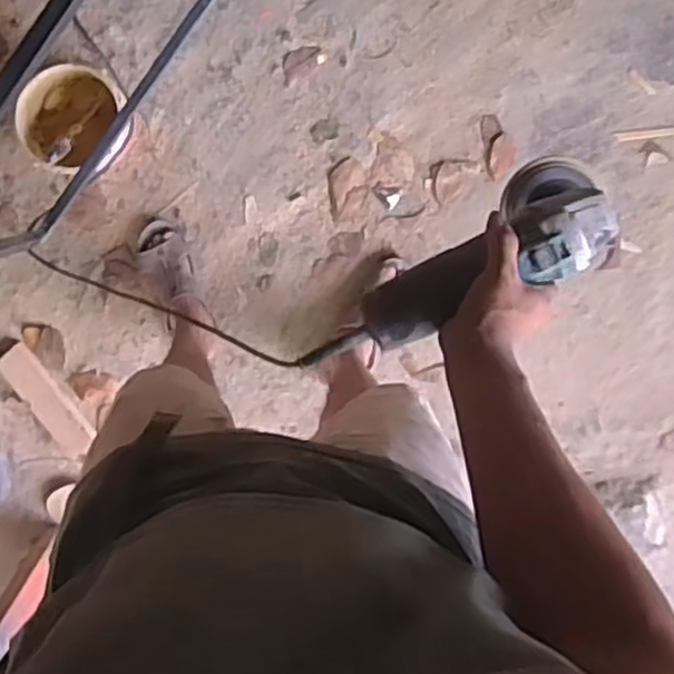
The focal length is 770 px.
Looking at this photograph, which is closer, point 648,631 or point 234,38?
point 648,631

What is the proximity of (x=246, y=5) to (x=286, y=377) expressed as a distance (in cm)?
72.2

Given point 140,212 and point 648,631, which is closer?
point 648,631

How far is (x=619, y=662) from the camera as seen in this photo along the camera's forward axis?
1.553 ft

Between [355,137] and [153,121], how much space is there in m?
0.392

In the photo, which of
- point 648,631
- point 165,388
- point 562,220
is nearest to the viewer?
point 648,631

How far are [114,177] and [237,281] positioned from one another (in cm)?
31.5

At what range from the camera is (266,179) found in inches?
57.23

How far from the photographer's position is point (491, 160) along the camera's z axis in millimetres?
1494

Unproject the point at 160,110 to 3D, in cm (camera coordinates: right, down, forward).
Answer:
(-33.9, -43.6, 141.2)

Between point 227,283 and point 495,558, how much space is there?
102.4 centimetres

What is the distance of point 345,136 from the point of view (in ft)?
4.780

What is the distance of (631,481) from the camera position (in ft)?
5.188

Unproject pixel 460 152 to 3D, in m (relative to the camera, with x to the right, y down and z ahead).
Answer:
(0.233, -0.360, 1.491)

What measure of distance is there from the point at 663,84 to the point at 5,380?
1.382 metres

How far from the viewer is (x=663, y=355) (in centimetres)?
158.4

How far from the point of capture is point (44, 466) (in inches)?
60.64

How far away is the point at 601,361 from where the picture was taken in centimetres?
156.5

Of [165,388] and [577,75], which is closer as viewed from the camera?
[165,388]

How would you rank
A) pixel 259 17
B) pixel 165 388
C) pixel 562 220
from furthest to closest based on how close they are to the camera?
pixel 259 17 → pixel 165 388 → pixel 562 220

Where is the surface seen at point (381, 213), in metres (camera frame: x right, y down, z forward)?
(0.082, -0.244, 1.499)

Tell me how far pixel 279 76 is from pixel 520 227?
0.867 m

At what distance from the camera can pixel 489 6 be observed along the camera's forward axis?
56.63 inches
